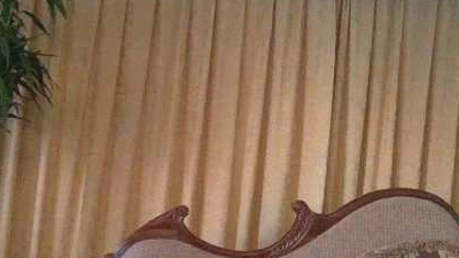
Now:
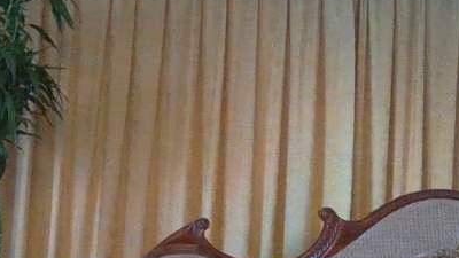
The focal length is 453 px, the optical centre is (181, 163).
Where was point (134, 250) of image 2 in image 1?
[116, 233]
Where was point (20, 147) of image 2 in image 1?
[9, 130]
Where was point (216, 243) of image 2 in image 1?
[194, 230]
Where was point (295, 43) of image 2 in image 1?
[279, 42]
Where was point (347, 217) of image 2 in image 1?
[319, 210]
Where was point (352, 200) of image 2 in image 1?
[325, 194]
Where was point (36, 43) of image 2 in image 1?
[28, 29]
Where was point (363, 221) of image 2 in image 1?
[333, 215]
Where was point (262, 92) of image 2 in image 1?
[245, 88]
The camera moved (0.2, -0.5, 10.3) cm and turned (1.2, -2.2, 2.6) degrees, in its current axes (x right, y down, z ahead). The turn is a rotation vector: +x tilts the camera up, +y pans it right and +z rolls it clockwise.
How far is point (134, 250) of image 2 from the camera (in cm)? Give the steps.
Match in image 1: (116, 233)
Lens distortion: small
With the camera's turn undone = (116, 233) rotated by (-1.2, 2.2, -2.6) degrees = (137, 245)
Parallax in y = 245 - 250 = -5 px, too small to triangulate
Estimated depth: about 257.1 cm
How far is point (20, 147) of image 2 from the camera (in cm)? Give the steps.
Match in image 1: (9, 130)
Lens distortion: small
With the camera's turn undone = (9, 130) rotated by (-1.2, 2.2, -2.6) degrees = (28, 147)
Parallax in x = 28 - 20 = 8 px, too small to triangulate
Estimated depth: about 256.4 cm
